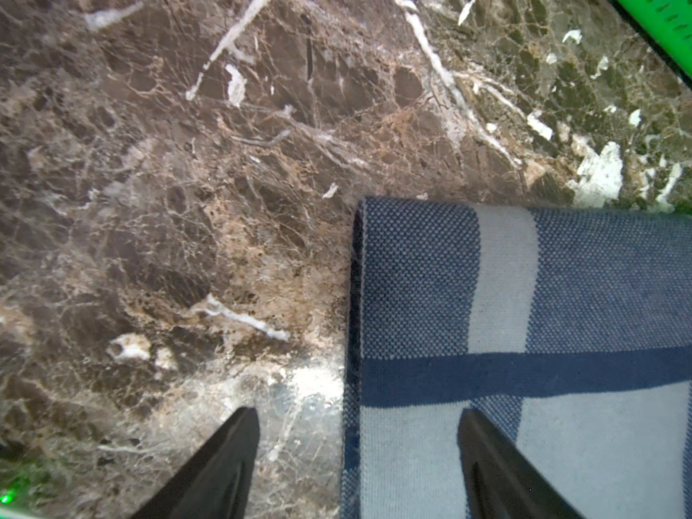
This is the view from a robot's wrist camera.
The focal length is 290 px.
Is distance camera to the spot at pixel (321, 372) smaller than 370 millimetres?
yes

Distance of the spot at pixel (145, 214) relative to the spot at pixel (412, 390)? [millimetres]
140 millimetres

How far does the camera sit from the spot at pixel (540, 495)? [millimetres]
60 millimetres

Checking: how far is the spot at pixel (20, 164) from the spot at pixel (363, 123)? [millimetres]
141 millimetres

Which is nearer in depth, the spot at pixel (20, 164) or the spot at pixel (651, 326)?
the spot at pixel (20, 164)

